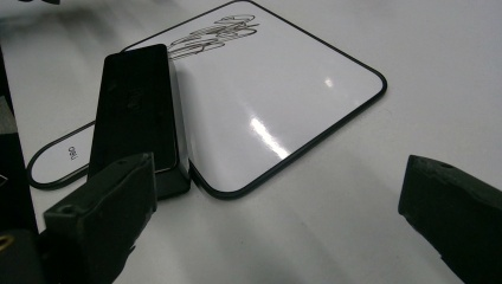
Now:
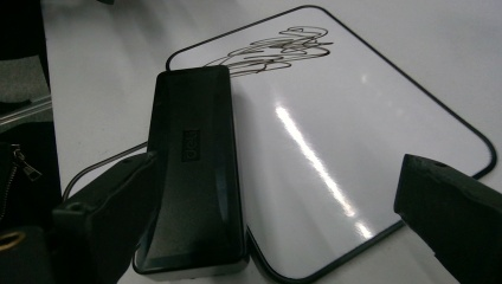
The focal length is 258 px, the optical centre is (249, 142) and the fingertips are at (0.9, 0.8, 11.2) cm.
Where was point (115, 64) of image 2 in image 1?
[70, 65]
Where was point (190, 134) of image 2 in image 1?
[133, 93]
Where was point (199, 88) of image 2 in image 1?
[140, 62]
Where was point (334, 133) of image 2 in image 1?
[260, 86]
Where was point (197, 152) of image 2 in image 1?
[139, 105]
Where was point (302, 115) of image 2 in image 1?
[235, 78]
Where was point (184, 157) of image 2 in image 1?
[128, 109]
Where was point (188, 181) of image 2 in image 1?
[132, 124]
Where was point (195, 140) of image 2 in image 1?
[138, 97]
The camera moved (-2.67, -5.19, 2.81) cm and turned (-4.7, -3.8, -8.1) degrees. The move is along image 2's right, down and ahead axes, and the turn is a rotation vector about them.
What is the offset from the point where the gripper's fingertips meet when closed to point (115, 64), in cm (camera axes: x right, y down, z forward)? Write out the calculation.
In image 1: (70, 65)
Lens distortion: small
With the camera's turn undone = (70, 65) rotated by (4.7, 3.8, 8.1) degrees = (103, 22)
Disparity in y = 22 - 64 = -42 px
Pixels from centre = 22 - 142 = -120 px
Depth = (focal length * move down - pixels from centre * move ahead) / disparity = (258 * (-5.19) - (-120) * 2.81) / (-42) = (-1339.02 - (-337.2)) / (-42) = -1001.82 / (-42) = 23.9 cm
Right of the camera: about -12.6 cm
Down from the camera: about -7.3 cm
From the fingertips = (right, down, depth) - fingertips = (-12.6, -7.3, 23.9) - (0.9, 0.8, 11.2) = (-13.5, -8.1, 12.7) cm
Between the fingers? no
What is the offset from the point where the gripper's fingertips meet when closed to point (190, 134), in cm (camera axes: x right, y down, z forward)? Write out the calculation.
In image 1: (133, 93)
Lens distortion: small
With the camera's turn undone = (133, 93) rotated by (4.7, 3.8, 8.1) degrees = (160, 58)
Disparity in y = 58 - 134 = -76 px
Pixels from centre = 58 - 142 = -84 px
Depth = (focal length * move down - pixels from centre * move ahead) / disparity = (258 * (-5.19) - (-84) * 2.81) / (-76) = (-1339.02 - (-236.04)) / (-76) = -1102.98 / (-76) = 14.5 cm
Right of the camera = (x - centre x) * depth / focal length = (190 - 249) * 14.5 / 258 = -3.3 cm
Down from the camera = (y - centre y) * depth / focal length = (134 - 142) * 14.5 / 258 = -0.4 cm
From the fingertips = (right, down, depth) - fingertips = (-3.3, -0.4, 14.5) - (0.9, 0.8, 11.2) = (-4.2, -1.2, 3.3) cm
Between the fingers? no
